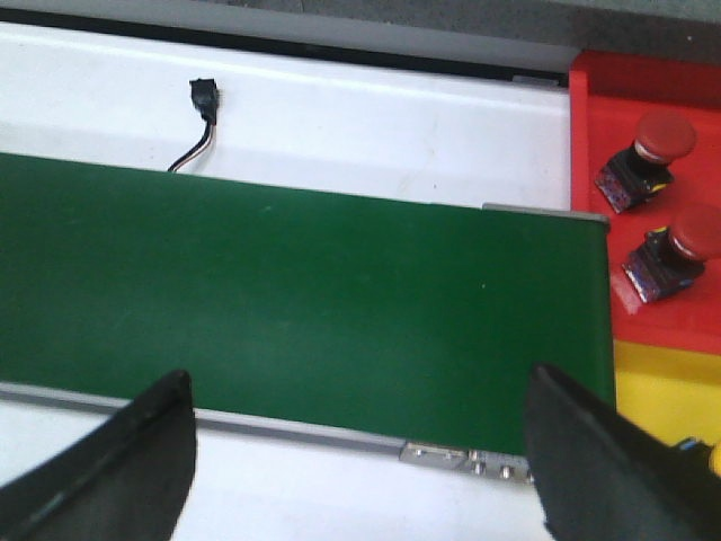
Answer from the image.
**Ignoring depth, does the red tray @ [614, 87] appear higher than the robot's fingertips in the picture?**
yes

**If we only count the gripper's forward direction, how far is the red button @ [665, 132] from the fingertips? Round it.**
roughly 11 inches

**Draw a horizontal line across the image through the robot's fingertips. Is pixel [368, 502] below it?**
yes

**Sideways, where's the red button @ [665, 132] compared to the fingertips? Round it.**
right by 8 inches

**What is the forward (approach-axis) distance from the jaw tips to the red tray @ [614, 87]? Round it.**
roughly 15 inches

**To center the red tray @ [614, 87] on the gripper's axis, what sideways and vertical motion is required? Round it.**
right by 8 inches, up by 2 inches

